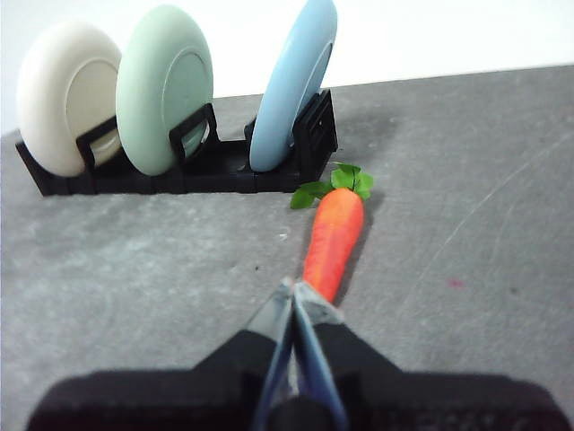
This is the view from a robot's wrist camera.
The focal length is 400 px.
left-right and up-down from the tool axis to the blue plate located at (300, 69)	right: 0.6 cm, up: 6.2 cm
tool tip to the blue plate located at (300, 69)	27.8 cm
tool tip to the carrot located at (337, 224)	19.7 cm
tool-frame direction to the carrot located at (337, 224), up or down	down
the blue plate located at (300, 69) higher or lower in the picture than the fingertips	higher
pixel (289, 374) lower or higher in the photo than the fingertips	lower
